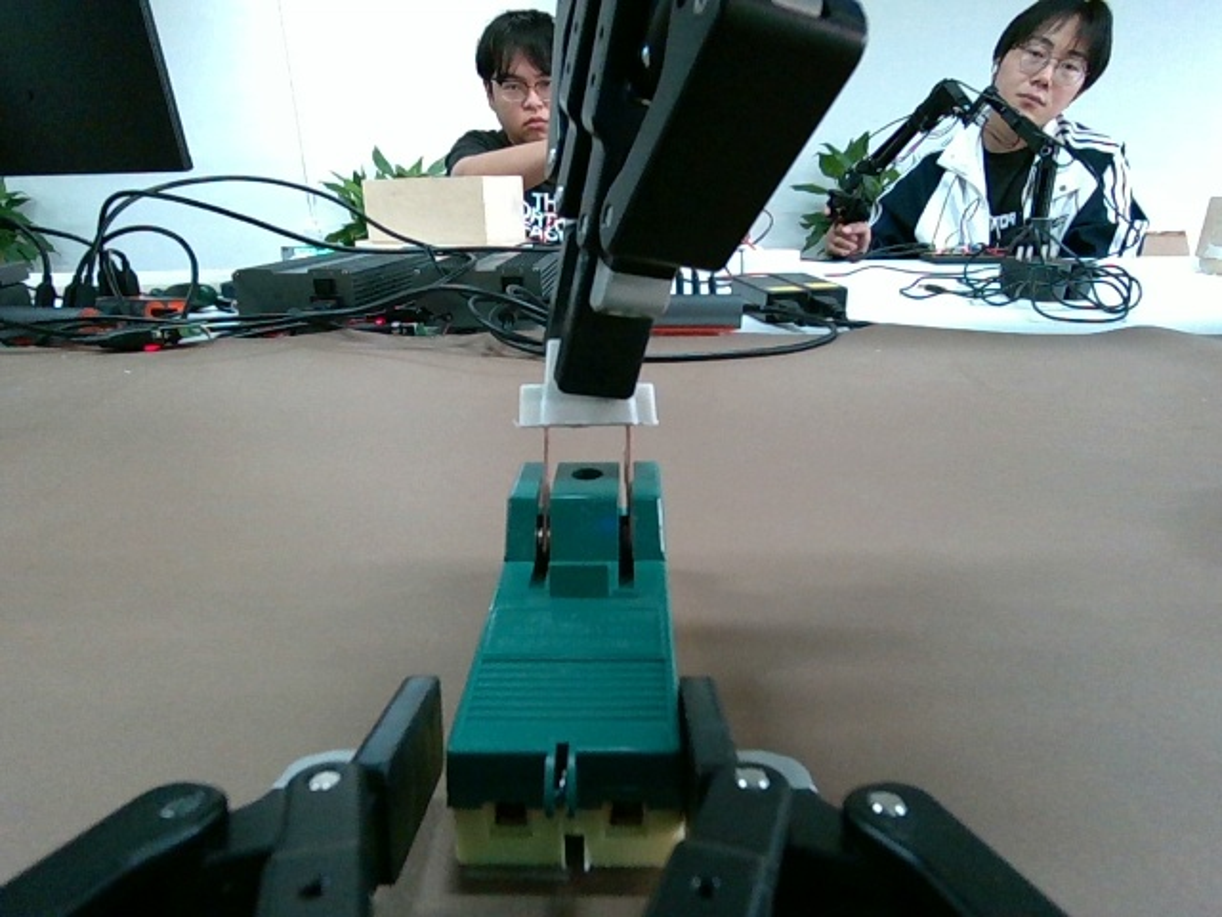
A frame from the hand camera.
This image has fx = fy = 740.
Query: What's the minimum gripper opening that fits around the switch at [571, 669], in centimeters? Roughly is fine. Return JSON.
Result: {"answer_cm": 4}
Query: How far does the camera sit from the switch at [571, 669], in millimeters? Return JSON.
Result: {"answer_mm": 153}
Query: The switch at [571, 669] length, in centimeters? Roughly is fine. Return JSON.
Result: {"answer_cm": 9}
